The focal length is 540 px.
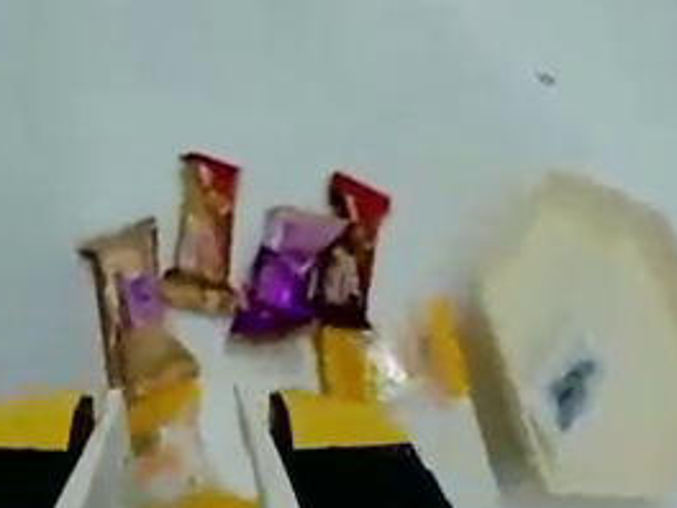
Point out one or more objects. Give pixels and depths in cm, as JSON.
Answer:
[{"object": "yellow-orange packet", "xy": [178, 488], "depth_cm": 19.6}, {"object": "beige shallow container", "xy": [583, 342], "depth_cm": 31.0}]

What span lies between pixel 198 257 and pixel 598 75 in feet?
1.412

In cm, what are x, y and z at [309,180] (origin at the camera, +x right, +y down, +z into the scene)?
(-1.7, -4.1, 30.6)

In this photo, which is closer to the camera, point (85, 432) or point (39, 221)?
point (85, 432)

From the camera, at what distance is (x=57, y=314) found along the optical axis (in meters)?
0.226

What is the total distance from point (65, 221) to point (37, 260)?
0.026 meters

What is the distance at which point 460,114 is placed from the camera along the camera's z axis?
0.376m

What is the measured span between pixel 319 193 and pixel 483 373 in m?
0.136

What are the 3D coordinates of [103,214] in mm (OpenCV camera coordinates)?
(-118, -18, 256)

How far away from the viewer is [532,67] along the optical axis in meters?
0.438

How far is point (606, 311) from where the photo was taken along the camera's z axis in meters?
0.328

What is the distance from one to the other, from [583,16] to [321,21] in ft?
1.132

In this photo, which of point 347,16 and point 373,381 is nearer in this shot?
point 373,381

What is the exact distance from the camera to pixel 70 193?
10.01 inches

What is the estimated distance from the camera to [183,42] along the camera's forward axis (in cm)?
32.8

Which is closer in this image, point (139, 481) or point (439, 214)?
point (139, 481)

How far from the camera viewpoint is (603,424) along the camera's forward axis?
0.286m

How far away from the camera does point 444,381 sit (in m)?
0.269
